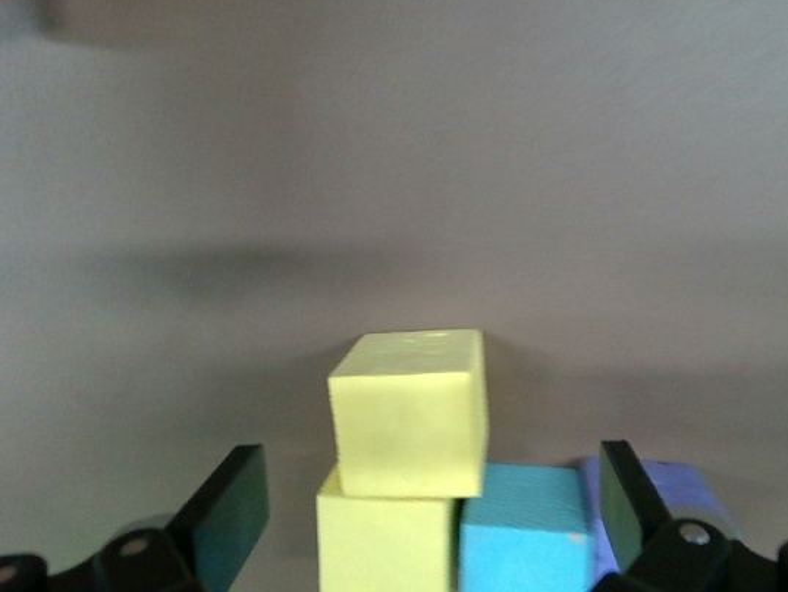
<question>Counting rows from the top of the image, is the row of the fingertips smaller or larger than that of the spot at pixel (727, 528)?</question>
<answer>Smaller</answer>
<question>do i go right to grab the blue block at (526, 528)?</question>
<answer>Yep</answer>
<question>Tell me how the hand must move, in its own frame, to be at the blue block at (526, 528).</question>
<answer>1.4 inches to the right, 3.2 inches down, 3.3 inches forward</answer>
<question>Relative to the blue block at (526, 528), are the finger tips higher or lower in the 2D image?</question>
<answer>Higher</answer>
